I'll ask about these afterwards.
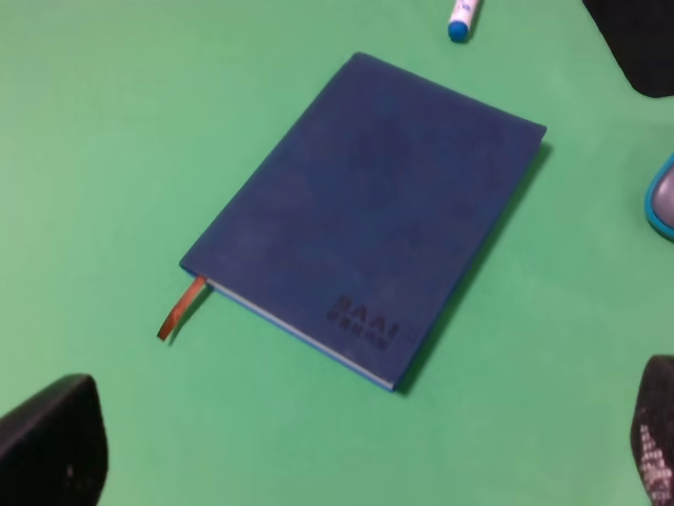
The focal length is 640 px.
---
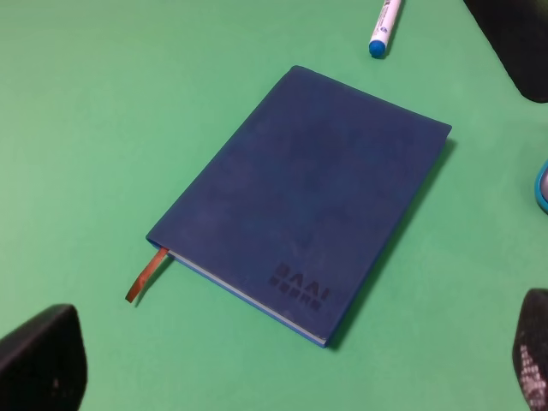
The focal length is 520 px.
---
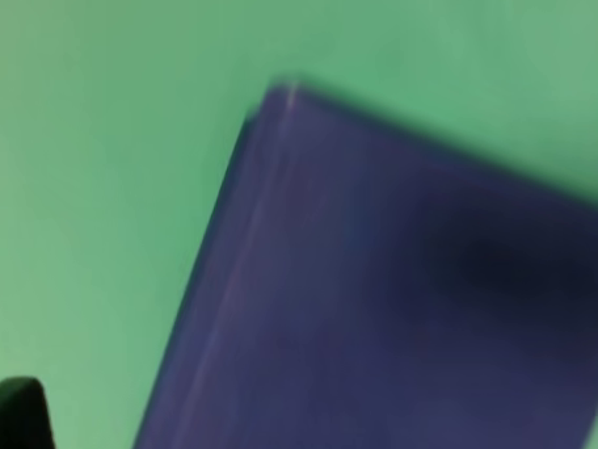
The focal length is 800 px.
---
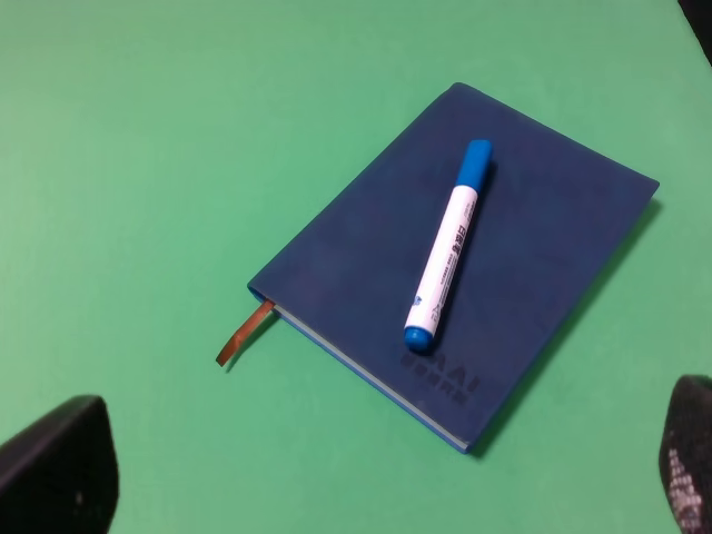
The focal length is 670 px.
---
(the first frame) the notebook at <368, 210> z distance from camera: 41.1 centimeters
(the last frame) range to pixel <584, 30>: 51.9 centimeters
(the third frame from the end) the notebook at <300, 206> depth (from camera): 39.6 centimeters
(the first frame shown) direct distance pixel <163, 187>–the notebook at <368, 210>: 14.1 centimeters
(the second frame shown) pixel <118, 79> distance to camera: 48.8 centimeters
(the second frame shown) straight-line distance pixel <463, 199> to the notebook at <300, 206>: 12.9 centimeters
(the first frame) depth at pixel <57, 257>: 41.1 centimeters
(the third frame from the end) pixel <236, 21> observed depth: 52.8 centimeters
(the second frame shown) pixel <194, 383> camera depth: 33.9 centimeters
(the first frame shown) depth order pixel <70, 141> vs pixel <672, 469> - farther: pixel <70, 141>
